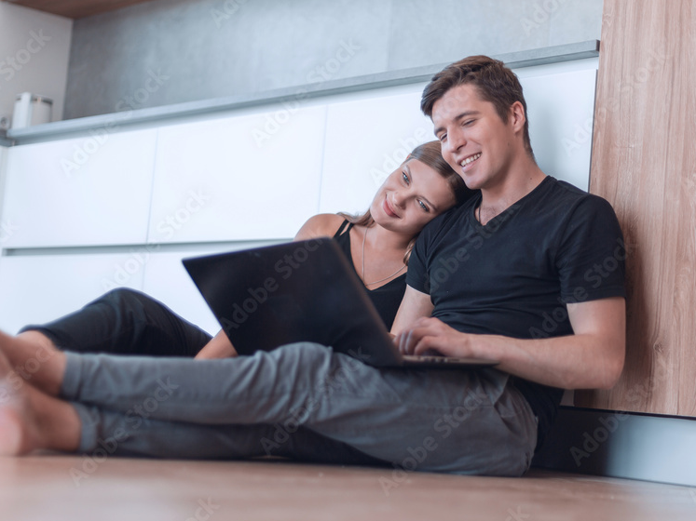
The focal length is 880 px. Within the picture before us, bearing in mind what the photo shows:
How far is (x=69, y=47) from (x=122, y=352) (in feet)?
9.16

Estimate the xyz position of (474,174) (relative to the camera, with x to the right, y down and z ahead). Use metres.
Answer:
(0.28, -0.19, 1.93)

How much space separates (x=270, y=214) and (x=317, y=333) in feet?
3.69

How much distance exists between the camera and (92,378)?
1.29 meters

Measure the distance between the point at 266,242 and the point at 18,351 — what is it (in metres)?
1.44

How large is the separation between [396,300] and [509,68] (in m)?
0.64

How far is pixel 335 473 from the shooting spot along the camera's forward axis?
1.51m

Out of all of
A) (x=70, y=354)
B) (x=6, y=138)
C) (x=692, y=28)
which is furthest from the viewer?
(x=6, y=138)

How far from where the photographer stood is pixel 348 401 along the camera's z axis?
145 centimetres

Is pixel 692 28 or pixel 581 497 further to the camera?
pixel 692 28

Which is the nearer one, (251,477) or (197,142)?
(251,477)

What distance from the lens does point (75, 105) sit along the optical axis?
4.17 m

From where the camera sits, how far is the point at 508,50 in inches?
111

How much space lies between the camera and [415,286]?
206 centimetres

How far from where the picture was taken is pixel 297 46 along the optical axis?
3.46 metres

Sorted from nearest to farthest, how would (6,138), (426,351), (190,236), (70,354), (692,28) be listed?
(70,354) < (426,351) < (692,28) < (190,236) < (6,138)

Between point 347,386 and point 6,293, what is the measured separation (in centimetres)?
233

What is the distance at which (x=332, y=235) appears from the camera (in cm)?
225

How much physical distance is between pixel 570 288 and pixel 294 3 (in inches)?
85.1

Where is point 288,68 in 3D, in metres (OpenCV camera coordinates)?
(-0.23, -0.75, 3.47)

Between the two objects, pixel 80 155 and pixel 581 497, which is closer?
pixel 581 497

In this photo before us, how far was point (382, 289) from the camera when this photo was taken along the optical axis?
217 cm

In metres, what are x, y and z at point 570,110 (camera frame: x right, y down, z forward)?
(0.52, -0.35, 2.07)
